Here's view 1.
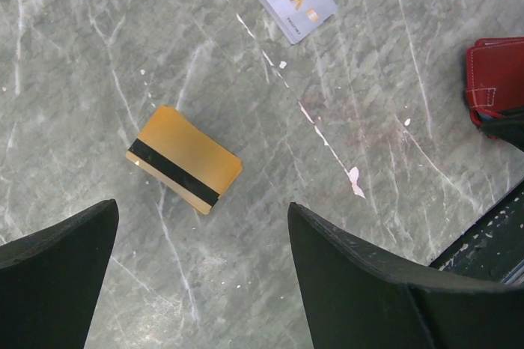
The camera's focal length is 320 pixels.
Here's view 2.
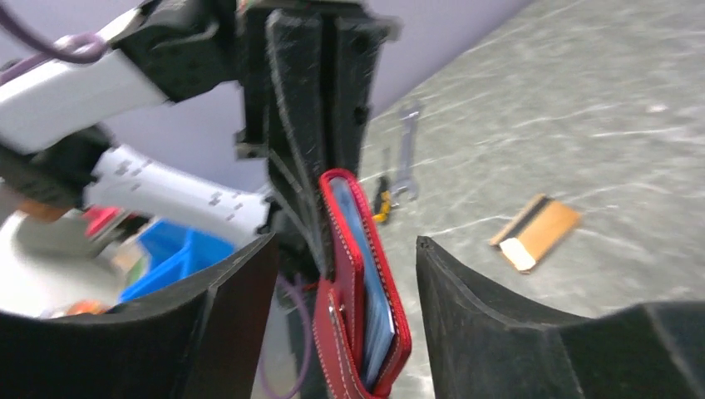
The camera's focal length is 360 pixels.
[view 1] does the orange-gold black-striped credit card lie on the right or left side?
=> Left
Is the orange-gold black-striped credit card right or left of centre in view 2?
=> Right
